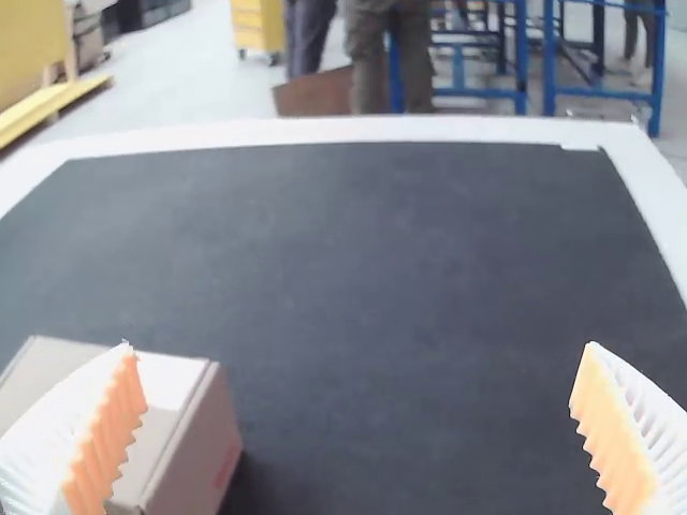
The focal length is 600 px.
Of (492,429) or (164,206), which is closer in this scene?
(492,429)

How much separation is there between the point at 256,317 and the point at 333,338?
0.087 meters

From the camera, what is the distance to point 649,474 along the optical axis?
89 millimetres

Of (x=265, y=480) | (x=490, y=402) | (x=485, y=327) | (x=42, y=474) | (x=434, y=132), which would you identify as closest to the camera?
(x=42, y=474)

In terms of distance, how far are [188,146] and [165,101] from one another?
3.490m

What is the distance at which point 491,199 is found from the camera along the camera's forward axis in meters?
0.759

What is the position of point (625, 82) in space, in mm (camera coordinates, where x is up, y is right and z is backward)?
(1368, 1983, -3651)

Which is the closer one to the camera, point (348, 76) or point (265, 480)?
point (265, 480)

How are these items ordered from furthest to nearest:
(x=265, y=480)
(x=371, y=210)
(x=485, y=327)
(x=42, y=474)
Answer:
(x=371, y=210) → (x=485, y=327) → (x=265, y=480) → (x=42, y=474)

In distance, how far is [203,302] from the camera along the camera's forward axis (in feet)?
1.986

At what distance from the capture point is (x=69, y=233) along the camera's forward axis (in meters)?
0.783

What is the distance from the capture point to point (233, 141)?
3.426ft

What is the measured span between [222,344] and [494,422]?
0.260 m

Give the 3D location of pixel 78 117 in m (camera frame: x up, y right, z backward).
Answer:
(1.253, -2.230, -4.211)

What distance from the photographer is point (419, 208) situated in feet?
2.462

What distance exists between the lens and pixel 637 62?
13.510ft

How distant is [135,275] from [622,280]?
0.553 m

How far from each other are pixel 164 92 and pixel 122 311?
4241 millimetres

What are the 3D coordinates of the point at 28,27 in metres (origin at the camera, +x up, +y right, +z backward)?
(2.163, -2.870, -4.029)

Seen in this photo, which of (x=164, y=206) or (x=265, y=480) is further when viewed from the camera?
(x=164, y=206)

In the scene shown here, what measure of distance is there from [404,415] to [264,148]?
65.5 centimetres

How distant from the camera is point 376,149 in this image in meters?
0.941

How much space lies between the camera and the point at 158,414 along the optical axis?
0.338m
